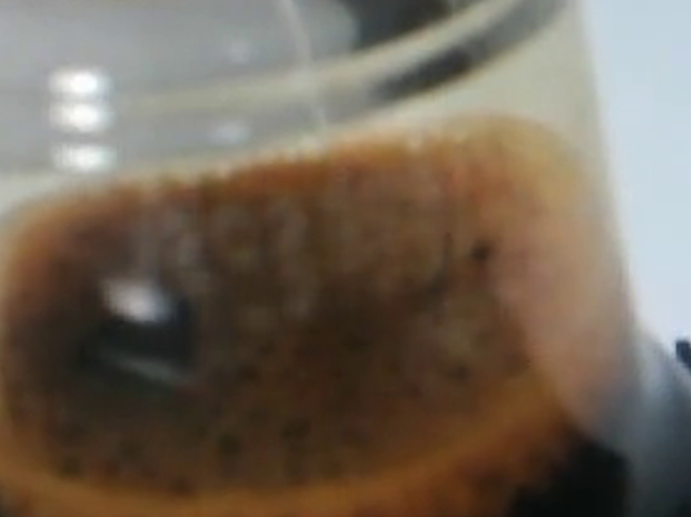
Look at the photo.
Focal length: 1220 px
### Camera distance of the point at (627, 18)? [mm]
Roughly 497 millimeters from the viewpoint.

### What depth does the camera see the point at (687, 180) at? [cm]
The point at (687, 180) sits about 40.4 centimeters away.

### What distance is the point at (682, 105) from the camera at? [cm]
The depth is 44.0 centimeters.

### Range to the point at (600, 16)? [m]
Its depth is about 0.499 meters.

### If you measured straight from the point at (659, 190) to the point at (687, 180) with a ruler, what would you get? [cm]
Around 1.0 centimeters.

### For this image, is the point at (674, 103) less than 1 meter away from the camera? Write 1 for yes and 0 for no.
1

